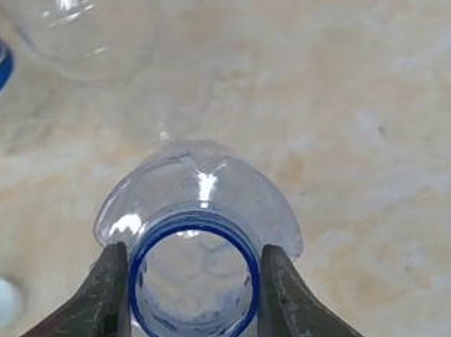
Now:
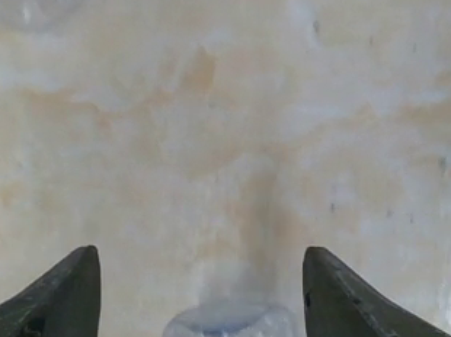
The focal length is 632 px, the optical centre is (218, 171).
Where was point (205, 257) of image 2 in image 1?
hidden
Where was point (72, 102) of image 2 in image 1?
hidden
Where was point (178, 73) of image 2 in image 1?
[274, 171]
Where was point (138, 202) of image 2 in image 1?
hidden
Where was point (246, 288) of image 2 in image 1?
out of view
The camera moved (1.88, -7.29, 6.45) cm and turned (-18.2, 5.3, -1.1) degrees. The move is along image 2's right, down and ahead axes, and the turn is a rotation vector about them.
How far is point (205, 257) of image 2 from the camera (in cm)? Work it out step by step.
Match in image 1: hidden, so can't triangulate
Depth: about 29.5 cm
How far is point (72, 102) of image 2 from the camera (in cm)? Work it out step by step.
Match in image 1: hidden, so can't triangulate
Depth: about 30.7 cm
